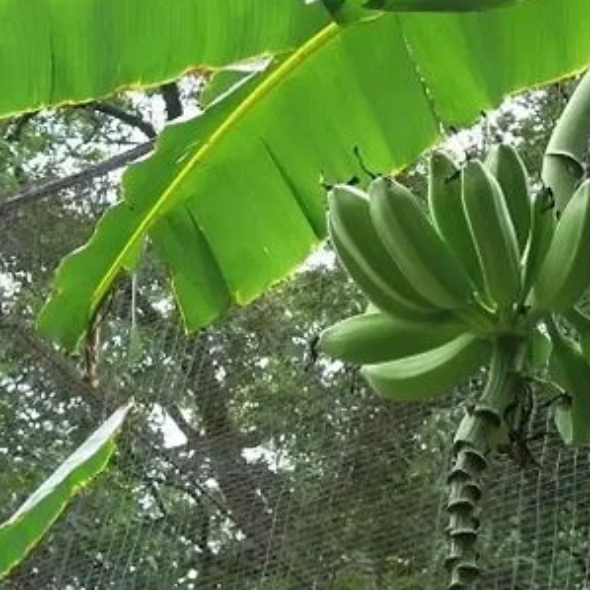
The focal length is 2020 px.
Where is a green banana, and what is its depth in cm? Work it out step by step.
Pixel: (385, 338)
Edges: (318, 344), (466, 330)
Apparent span = √((466 − 318)² + (344 − 330)²) = 149 px
Physical span ≈ 13.3 cm
Depth = focal length × physical span ÷ apparent span = 2020 × 13.3 ÷ 149 = 180.3 cm
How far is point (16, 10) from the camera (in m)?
2.513
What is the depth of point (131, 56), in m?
2.546
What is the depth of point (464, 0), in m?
2.319
